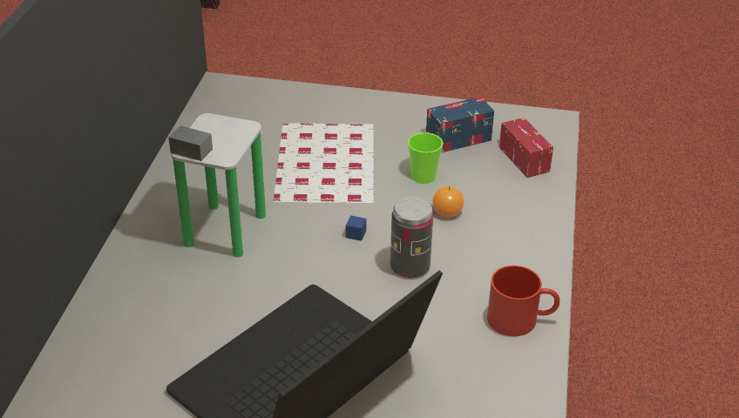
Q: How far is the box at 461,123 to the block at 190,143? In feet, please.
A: 2.2
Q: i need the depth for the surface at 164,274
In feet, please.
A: 6.6
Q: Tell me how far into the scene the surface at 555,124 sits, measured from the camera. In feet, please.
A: 8.0
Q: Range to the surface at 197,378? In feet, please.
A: 5.9
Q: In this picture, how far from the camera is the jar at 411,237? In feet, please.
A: 6.4
